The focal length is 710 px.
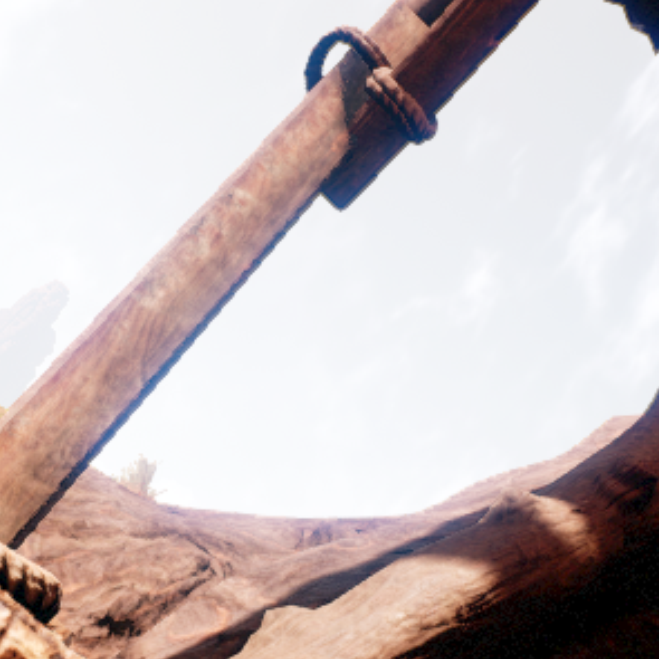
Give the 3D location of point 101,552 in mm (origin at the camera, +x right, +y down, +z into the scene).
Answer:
(-1319, 1294, 3862)

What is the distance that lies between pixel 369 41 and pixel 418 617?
1.85 m

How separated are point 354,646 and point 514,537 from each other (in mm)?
623

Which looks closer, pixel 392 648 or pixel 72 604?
pixel 392 648

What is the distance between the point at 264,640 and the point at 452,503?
158 cm

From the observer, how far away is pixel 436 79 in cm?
247

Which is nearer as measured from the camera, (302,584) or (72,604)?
(302,584)

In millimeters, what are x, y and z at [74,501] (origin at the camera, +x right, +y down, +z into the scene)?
(-1603, 1079, 4209)

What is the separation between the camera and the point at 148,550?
4096mm

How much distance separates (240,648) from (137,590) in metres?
1.97

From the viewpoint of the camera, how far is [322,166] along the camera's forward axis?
7.96ft

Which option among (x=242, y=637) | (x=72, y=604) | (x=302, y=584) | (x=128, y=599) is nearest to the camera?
(x=242, y=637)

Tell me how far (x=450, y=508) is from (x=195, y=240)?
170 centimetres

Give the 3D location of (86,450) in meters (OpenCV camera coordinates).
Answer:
(-0.65, 0.32, 1.81)

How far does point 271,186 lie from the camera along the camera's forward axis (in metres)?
2.32

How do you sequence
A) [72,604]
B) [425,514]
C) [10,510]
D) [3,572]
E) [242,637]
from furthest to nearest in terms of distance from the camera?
[72,604] > [425,514] > [242,637] > [10,510] > [3,572]

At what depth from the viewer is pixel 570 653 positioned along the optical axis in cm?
242

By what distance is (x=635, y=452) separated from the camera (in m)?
2.58

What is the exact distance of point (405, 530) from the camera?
2.82m

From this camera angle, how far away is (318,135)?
8.06 feet

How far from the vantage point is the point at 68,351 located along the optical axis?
1.89 m

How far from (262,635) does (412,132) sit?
64.1 inches

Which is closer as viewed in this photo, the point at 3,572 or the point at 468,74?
the point at 3,572
